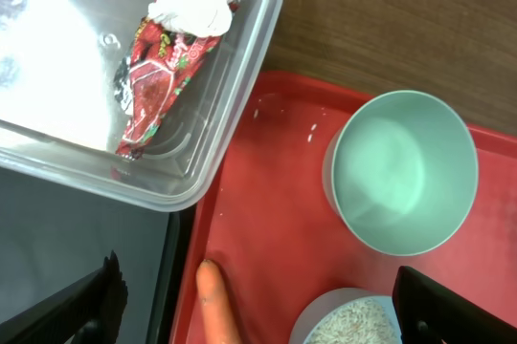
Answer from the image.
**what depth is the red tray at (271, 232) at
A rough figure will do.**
25 centimetres

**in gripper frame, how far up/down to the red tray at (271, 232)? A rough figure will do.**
down 8 centimetres

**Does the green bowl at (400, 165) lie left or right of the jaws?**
right

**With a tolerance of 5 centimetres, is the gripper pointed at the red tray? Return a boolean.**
false

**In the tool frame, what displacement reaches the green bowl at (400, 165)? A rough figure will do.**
right 12 centimetres, down 4 centimetres, forward 18 centimetres

